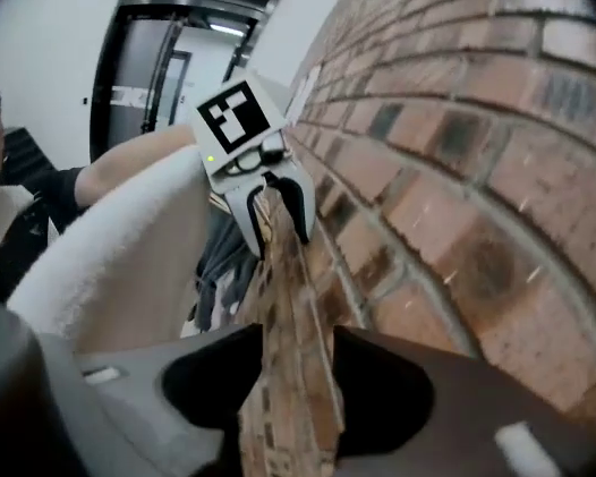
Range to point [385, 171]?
About 15.4 centimetres from the camera.
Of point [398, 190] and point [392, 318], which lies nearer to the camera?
Pretty sure it's point [392, 318].
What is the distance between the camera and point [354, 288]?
15.7 centimetres or so.
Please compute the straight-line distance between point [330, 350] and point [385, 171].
Approximately 19.1 centimetres.
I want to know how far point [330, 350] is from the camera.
Approximately 15.8 centimetres.
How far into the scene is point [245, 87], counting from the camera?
Roughly 11.7 centimetres from the viewpoint.
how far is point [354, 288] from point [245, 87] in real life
20.8 centimetres
